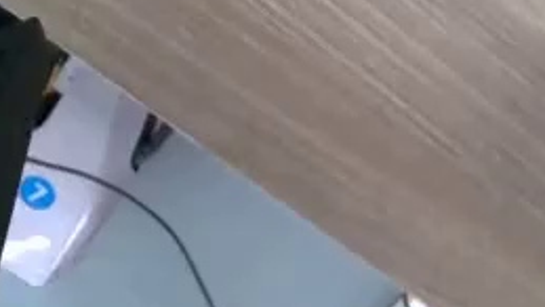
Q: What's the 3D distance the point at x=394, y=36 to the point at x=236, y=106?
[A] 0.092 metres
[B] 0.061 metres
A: [B]
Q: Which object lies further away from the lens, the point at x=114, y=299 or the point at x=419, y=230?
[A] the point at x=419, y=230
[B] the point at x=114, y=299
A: [B]
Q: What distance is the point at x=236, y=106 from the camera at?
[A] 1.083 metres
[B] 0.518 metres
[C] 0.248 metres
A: [C]
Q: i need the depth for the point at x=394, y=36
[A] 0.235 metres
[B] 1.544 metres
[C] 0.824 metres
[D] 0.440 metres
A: [A]
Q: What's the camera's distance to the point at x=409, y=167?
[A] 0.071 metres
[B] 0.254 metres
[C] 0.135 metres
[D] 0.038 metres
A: [B]
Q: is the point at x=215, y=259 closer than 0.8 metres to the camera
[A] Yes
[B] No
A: [B]
